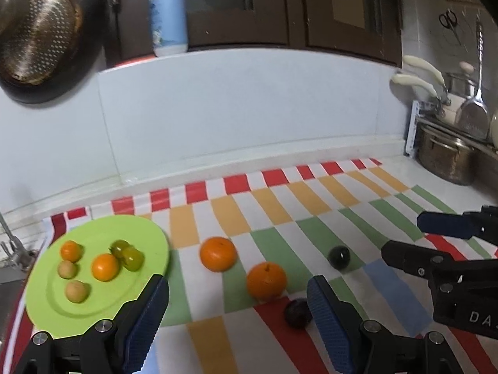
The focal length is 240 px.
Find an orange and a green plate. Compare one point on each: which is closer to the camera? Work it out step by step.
Orange: at (217, 251), depth ≈ 25.7 cm
Green plate: at (52, 313), depth ≈ 20.2 cm
Depths: 20.2 < 25.7
Answer: green plate
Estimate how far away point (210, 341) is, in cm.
19.8
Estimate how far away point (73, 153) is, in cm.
33.3
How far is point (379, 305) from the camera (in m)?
0.21
